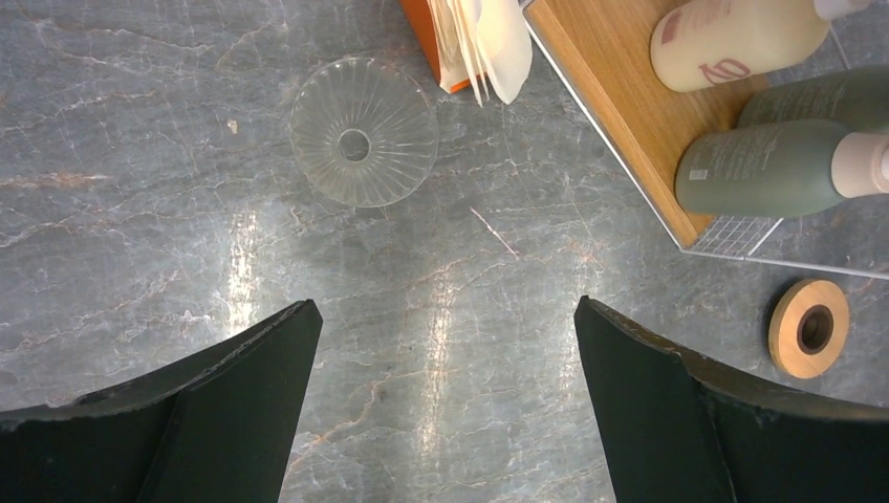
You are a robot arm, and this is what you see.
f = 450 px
To tow the grey-green bottle at pixel (785,168) closer to the centre of the photo, which side of it should the rope be tied to, right or left? -> left
From the camera's perspective, if the gripper moves sideways to knock the cream bottle at pixel (723,41) aside, is the gripper side farthest from the cream bottle at pixel (723,41) its right or left? -> left
